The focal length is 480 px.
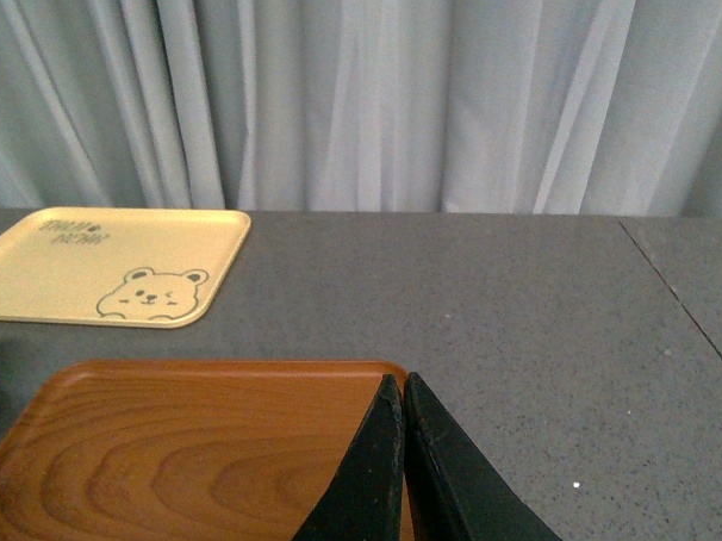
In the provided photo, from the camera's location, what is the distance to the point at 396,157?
61.4 cm

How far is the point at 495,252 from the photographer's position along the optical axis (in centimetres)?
56.9

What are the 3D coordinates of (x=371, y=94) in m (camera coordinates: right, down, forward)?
(0.012, -0.204, 0.554)

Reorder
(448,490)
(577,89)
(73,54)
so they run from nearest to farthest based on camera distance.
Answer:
1. (448,490)
2. (577,89)
3. (73,54)

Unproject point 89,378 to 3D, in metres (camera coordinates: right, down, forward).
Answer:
(-0.233, 0.093, 0.404)

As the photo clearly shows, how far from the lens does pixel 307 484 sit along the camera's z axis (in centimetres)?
32.1

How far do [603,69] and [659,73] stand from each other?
0.067 meters

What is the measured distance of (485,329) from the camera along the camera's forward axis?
0.454 meters

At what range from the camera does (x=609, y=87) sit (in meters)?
0.516

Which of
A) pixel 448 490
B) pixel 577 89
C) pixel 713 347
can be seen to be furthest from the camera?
pixel 577 89

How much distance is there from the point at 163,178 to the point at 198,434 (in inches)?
15.93

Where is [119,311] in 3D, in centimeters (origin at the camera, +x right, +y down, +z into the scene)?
(-24.6, 4.2, 48.3)

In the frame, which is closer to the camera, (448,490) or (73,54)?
(448,490)

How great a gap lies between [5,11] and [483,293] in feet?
2.002

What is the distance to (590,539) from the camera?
0.291 m

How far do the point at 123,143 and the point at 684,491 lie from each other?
69.8 centimetres

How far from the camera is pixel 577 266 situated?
540mm

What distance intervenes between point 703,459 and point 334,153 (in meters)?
0.475

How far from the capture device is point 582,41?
0.490 metres

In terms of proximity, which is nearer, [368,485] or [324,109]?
[368,485]

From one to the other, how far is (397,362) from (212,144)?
15.08 inches

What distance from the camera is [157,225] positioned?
63.1 centimetres

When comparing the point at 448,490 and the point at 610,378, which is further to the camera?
the point at 610,378
